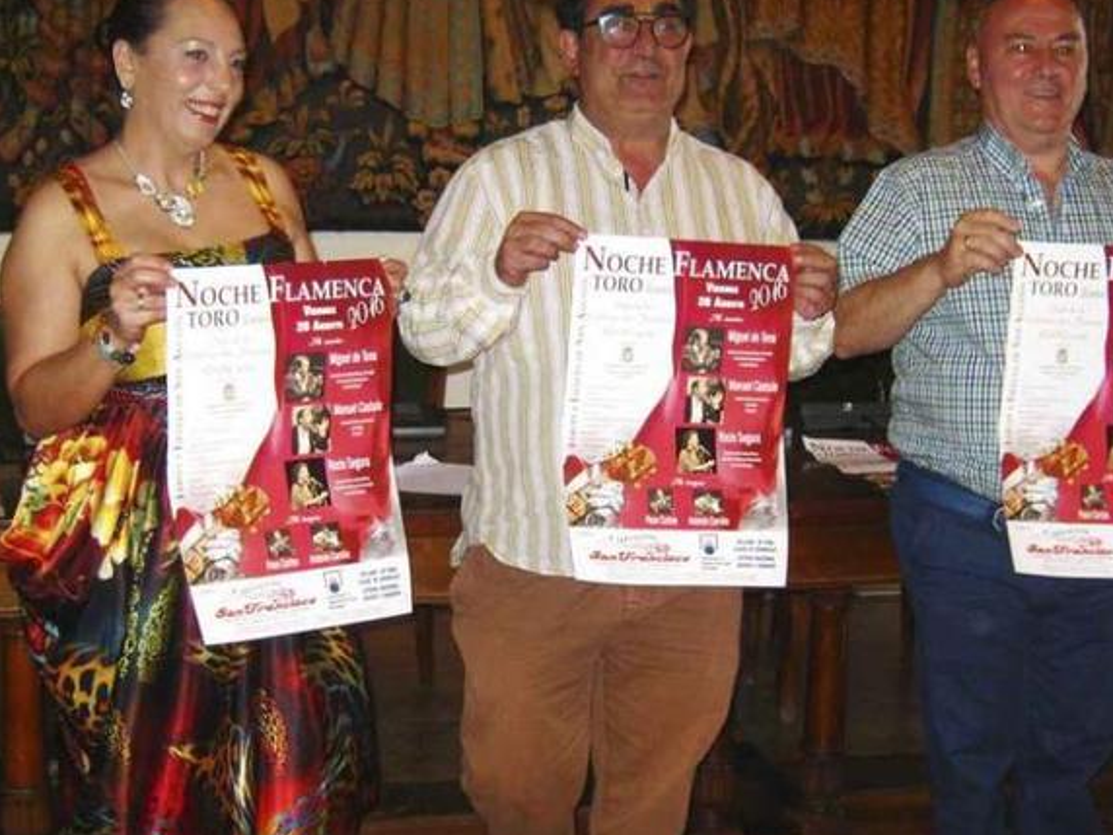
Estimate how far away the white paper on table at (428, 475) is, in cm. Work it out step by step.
Edge pixels: (394, 471), (469, 477)
True size ≈ 14.1 cm
Size in pixels = √((469 - 394)² + (477 - 471)²) = 75 px
Focal length ≈ 1610 px
Distance from the camera = focal length × true size / size in pixels = 1610 × 14.1 / 75 = 302.7 cm
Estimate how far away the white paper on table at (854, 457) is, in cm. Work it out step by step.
Edge pixels: (810, 454), (895, 460)
True size ≈ 17.6 cm
Size in pixels = √((895 - 810)² + (460 - 454)²) = 85 px
Distance from the camera = focal length × true size / size in pixels = 1610 × 17.6 / 85 = 333.4 cm
